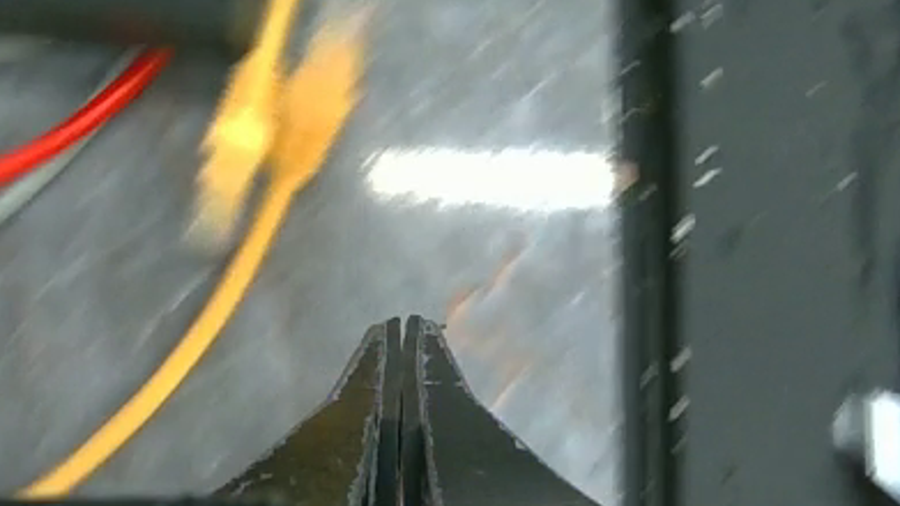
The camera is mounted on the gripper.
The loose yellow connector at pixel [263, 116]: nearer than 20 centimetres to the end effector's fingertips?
Yep.
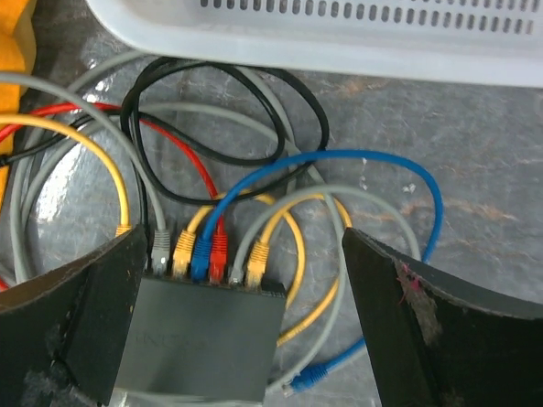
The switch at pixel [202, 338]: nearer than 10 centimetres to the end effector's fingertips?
Nope.
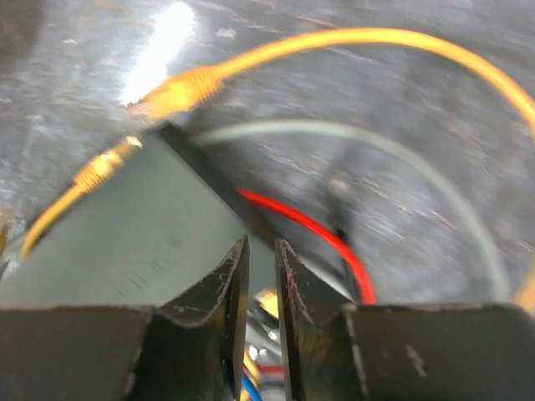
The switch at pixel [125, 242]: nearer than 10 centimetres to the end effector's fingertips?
Yep.
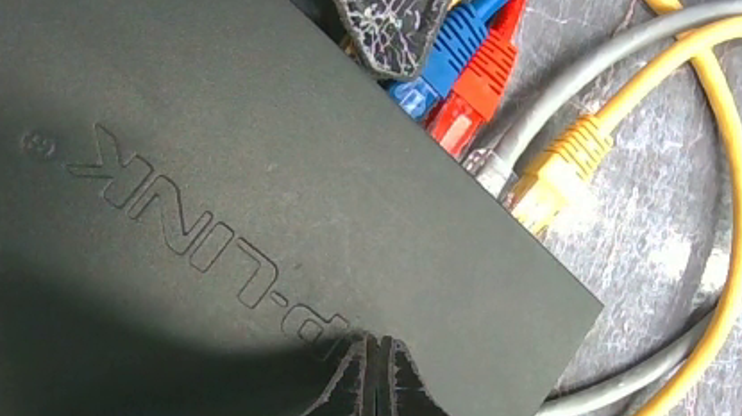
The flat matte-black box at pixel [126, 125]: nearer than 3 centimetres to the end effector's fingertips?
Nope.
